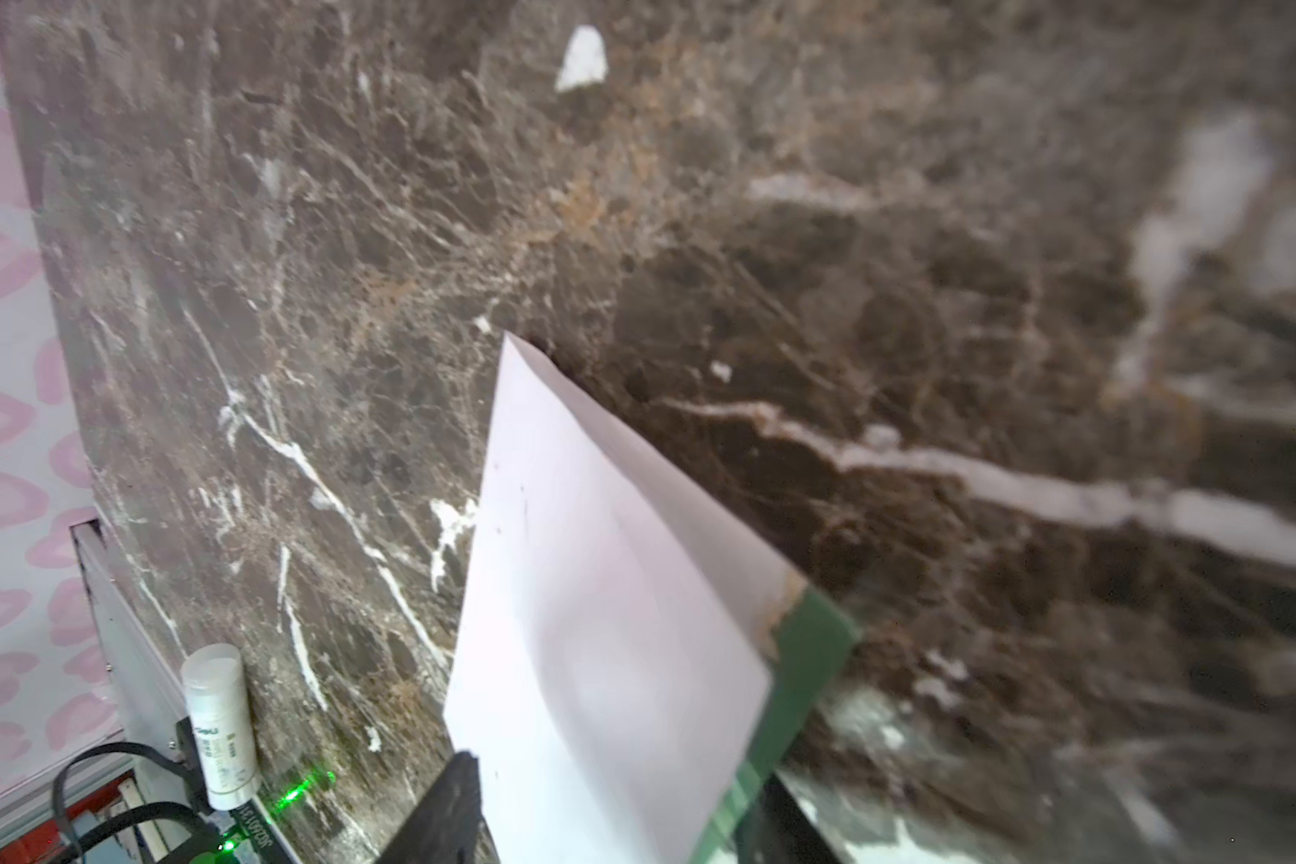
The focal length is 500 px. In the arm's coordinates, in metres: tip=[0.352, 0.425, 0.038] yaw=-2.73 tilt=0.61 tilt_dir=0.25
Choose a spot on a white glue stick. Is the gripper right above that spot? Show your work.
White glue stick: at (212, 673)
Where the gripper would land: (653, 657)
Error right in the picture ≈ -0.243 m
Error up in the picture ≈ -0.117 m
Picture right, in the arm's axes = (cos(yaw), sin(yaw)) = (cos(-2.73), sin(-2.73)) = (-0.916, -0.400)
Picture up, in the arm's axes = (-sin(yaw), cos(yaw)) = (0.400, -0.916)
Move = error right × picture right + error up × picture up = -0.243 × (-0.916, -0.400) + (-0.117) × (0.400, -0.916) = (0.176, 0.204) m
New position = tip + move = (0.352, 0.425) + (0.176, 0.204) = (0.528, 0.629) m
Length of the move = √(0.176² + 0.204²) = 0.269 m
Lined up (within 0.02 m)? 0.269 ≥ 0.02, so no
